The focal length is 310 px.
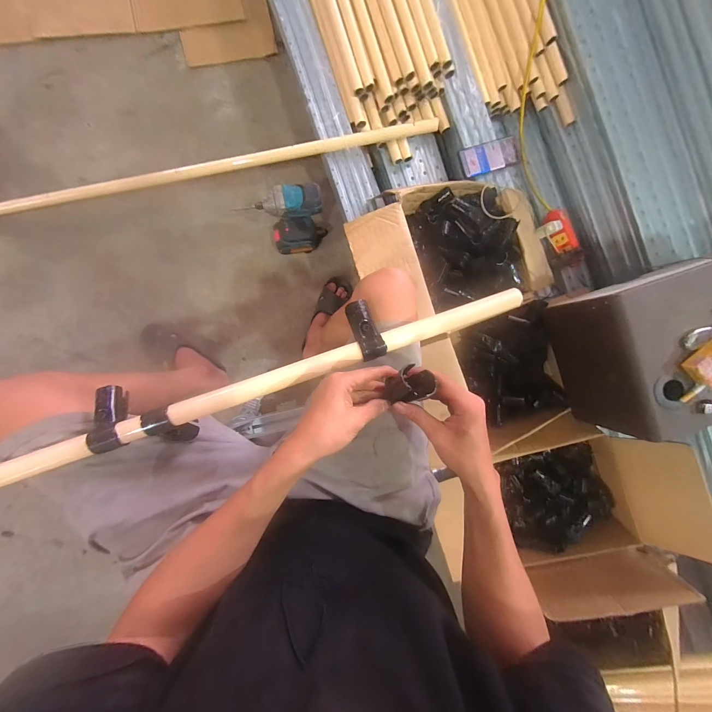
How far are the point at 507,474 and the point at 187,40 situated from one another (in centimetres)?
152.7

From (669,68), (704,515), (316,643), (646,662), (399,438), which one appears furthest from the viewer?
(646,662)

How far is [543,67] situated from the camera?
783mm

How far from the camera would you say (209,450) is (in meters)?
0.451

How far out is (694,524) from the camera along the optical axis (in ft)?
2.010

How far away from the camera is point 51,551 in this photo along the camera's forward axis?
81.3 centimetres

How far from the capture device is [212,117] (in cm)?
88.1

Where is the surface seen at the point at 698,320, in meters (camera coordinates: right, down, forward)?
(0.587, -0.061, 0.527)

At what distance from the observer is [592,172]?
2.672 ft

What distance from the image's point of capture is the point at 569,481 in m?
0.775

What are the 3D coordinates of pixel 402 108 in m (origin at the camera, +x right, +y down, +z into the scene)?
(0.119, -0.636, 0.789)

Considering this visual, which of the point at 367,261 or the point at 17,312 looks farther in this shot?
the point at 17,312

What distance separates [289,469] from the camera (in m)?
0.311

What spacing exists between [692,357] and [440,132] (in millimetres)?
775

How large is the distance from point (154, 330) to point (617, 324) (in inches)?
41.52

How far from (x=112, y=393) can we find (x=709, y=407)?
36.56 inches

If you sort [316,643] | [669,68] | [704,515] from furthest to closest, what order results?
[669,68]
[704,515]
[316,643]

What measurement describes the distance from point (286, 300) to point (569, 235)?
82.7cm

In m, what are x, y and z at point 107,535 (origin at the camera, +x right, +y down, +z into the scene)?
(-0.309, 0.223, 0.382)

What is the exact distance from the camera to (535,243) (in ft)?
2.668

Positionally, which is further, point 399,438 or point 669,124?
point 669,124

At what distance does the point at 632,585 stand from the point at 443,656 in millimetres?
723

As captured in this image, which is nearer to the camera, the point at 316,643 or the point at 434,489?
the point at 316,643
